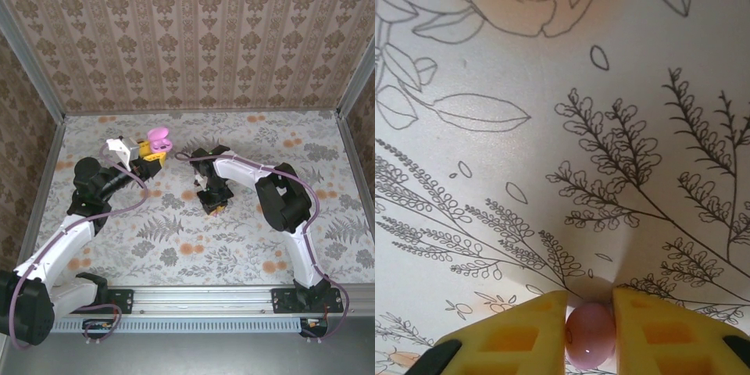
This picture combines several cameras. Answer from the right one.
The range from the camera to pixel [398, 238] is 9.3 cm.
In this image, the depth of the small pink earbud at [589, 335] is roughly 8.5 cm.
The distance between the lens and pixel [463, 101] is 6.4 cm.
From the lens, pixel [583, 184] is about 7.0 cm away.
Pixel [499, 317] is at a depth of 7.5 cm.
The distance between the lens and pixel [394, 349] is 13.6 cm.
